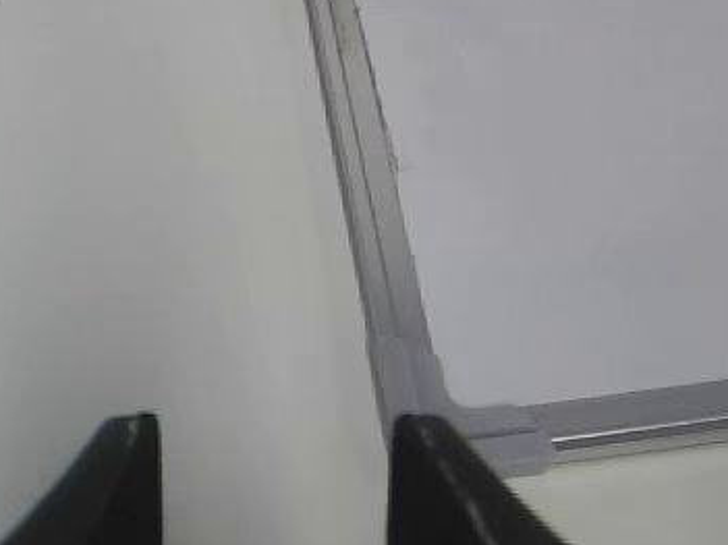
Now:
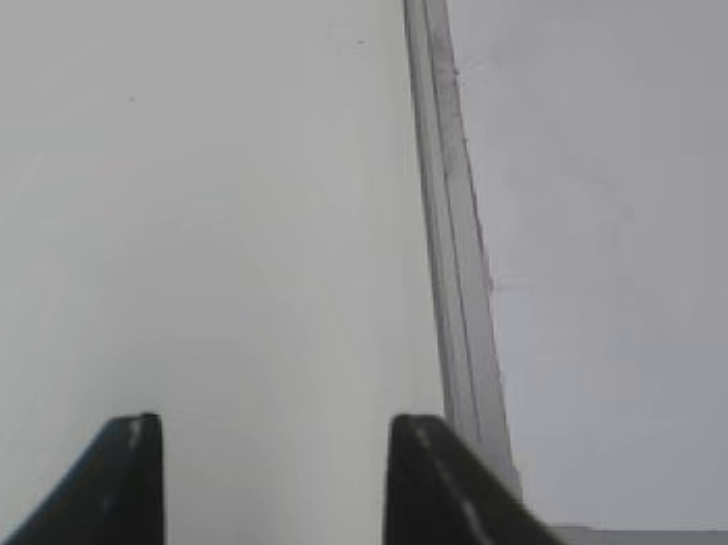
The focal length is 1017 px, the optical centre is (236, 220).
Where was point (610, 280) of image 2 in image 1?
[517, 144]
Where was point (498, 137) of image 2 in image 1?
[391, 1]
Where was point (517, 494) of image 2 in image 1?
[439, 380]
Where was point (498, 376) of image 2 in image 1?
[411, 260]
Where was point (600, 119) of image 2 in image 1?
out of view
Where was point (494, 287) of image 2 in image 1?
[400, 166]
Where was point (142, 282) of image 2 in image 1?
[31, 206]
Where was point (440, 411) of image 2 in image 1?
[355, 304]
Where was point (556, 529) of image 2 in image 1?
[480, 411]
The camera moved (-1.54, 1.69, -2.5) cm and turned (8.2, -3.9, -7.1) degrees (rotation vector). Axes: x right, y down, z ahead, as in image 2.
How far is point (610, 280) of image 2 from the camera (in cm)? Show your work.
Match in image 1: (517, 144)
Lens distortion: small
With the camera's turn undone = (517, 144) rotated by (-8.2, 3.9, 7.1) degrees = (592, 330)
Parallax in y = 330 - 280 = 50 px
Pixels from centre = 330 - 220 = 110 px
Depth = (focal length * move down - pixels from centre * move ahead) / parallax = (1017 * 1.69 - 110 * (-2.5)) / 50 = (1718.73 - (-275)) / 50 = 1993.73 / 50 = 39.9 cm
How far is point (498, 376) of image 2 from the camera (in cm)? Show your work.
Match in image 1: (411, 260)
Lens distortion: small
With the camera's turn undone = (411, 260) rotated by (-8.2, 3.9, 7.1) degrees = (471, 436)
Parallax in y = 436 - 376 = 60 px
Pixels from centre = 436 - 220 = 216 px
Depth = (focal length * move down - pixels from centre * move ahead) / parallax = (1017 * 1.69 - 216 * (-2.5)) / 60 = (1718.73 - (-540)) / 60 = 2258.73 / 60 = 37.6 cm
